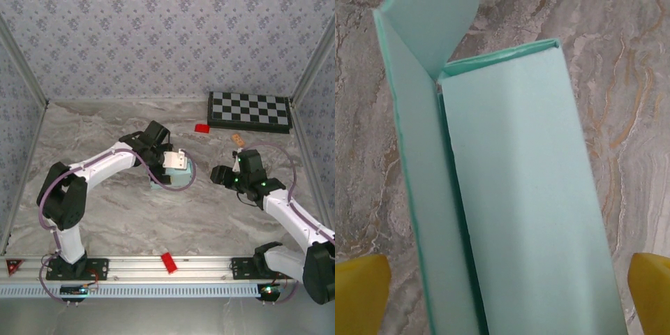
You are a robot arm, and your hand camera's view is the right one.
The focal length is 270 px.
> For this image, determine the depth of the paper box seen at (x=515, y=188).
Close to 8.1 cm.
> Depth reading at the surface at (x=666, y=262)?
8.0 cm or so.
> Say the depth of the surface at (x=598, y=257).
About 7.7 cm.
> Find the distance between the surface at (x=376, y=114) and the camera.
22.6 cm.
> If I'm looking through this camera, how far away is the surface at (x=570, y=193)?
About 7.9 cm.
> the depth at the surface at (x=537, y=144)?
The surface at (x=537, y=144) sits about 8.1 cm away.
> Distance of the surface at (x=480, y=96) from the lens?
That's 8.4 cm.
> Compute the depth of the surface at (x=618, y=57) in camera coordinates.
The surface at (x=618, y=57) sits about 17.1 cm away.
